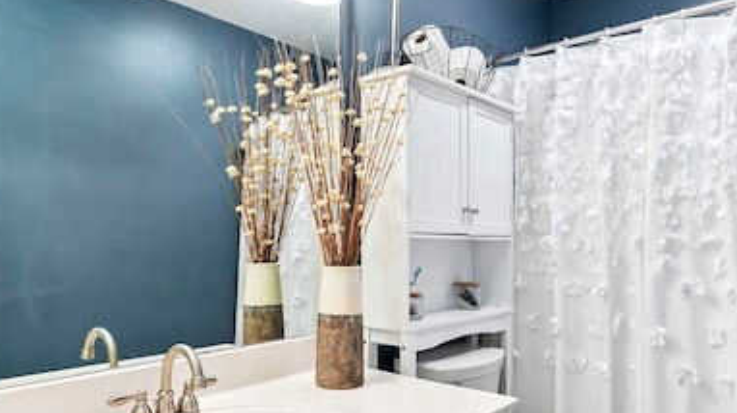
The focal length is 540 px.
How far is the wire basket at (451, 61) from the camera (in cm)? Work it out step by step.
Opposite edges: (402, 37), (495, 70)
Actual size: about 33.4 cm
Size in pixels = sqrt((495 - 402)^2 + (70 - 37)^2) = 99 px
Distance = focal length * actual size / size in pixels = 540 * 33.4 / 99 = 182.2 cm
